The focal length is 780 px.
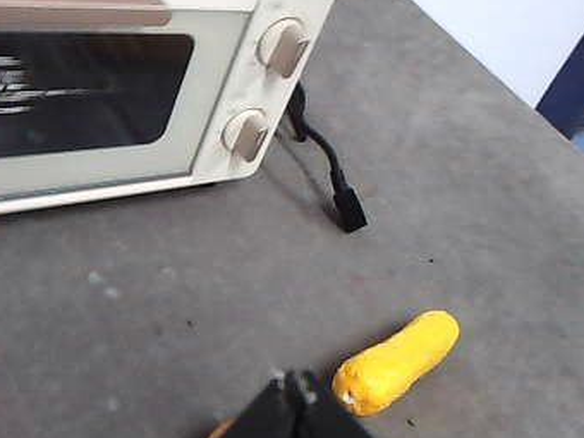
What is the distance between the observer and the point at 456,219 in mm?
730

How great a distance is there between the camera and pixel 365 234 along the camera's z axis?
2.166 feet

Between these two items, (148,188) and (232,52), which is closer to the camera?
(232,52)

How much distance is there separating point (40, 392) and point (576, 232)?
0.565 m

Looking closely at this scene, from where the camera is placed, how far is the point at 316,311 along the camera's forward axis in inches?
22.39

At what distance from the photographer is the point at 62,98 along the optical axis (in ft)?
1.502

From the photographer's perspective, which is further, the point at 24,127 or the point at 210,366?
the point at 210,366

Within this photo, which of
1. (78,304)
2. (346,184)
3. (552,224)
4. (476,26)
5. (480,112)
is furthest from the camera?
(476,26)

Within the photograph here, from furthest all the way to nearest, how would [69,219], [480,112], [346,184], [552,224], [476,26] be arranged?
[476,26] → [480,112] → [552,224] → [346,184] → [69,219]

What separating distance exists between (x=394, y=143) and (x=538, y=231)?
0.167m

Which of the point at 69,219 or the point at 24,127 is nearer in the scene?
the point at 24,127

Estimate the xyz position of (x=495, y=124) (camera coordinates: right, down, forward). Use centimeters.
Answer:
(23.6, -10.9, 90.6)

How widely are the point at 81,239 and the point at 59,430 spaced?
0.151 meters

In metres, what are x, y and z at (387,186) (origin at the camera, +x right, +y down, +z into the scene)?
(0.089, -0.030, 0.727)

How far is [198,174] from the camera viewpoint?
0.578m

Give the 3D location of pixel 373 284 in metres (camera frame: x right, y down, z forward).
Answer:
(0.065, 0.052, 0.616)

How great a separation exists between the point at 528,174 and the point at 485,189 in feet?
0.275

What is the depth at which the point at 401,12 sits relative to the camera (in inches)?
41.23

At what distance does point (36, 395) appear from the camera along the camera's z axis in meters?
0.436

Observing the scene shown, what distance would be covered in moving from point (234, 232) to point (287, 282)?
58 millimetres

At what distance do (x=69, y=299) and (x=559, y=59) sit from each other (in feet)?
4.862

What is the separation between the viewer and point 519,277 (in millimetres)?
700

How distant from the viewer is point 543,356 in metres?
0.630
